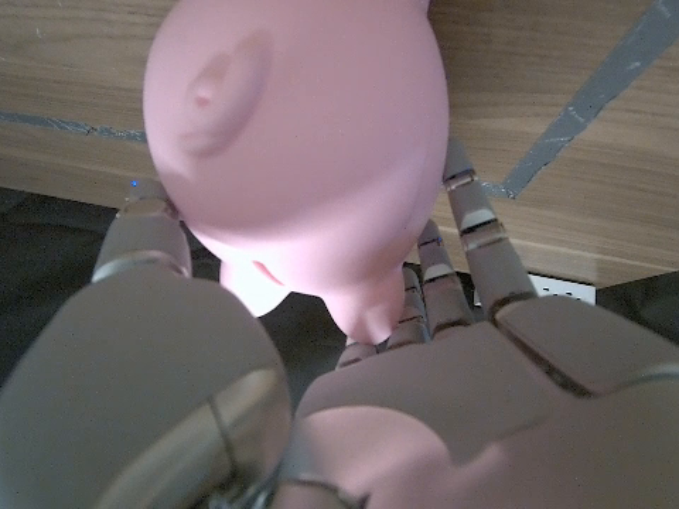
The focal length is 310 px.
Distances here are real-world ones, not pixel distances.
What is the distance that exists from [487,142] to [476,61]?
4.7cm

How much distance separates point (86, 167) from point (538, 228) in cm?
37.0

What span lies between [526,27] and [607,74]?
0.039 meters

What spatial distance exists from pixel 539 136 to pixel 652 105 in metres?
0.040

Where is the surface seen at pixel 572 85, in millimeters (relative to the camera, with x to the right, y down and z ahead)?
(95, -63, 127)

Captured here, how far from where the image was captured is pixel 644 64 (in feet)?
0.373

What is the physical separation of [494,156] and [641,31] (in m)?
0.071

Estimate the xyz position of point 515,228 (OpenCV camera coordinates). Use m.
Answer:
(0.131, -0.018, 0.230)

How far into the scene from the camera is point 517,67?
0.125m

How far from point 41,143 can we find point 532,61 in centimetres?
34.2

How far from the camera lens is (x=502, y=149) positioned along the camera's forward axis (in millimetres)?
165

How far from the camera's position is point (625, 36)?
0.352 feet

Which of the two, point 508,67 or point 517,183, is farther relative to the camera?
point 517,183

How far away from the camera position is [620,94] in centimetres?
12.6

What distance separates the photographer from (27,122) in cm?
23.7

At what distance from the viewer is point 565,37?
11.2 centimetres

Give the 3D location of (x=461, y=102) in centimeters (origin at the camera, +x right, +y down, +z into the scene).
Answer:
(5.7, -6.5, 14.6)

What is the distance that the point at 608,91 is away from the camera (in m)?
0.126

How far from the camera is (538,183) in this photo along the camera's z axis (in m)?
0.183
